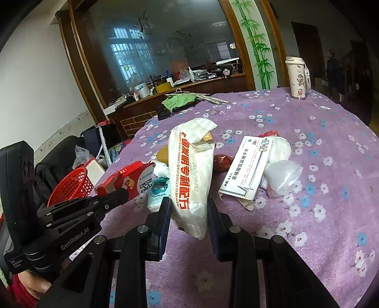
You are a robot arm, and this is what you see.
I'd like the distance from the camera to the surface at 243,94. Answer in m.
That's 0.626 m.
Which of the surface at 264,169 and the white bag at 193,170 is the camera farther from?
That's the surface at 264,169.
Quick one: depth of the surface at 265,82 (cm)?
That's 80.9 cm.
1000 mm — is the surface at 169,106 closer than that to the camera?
yes
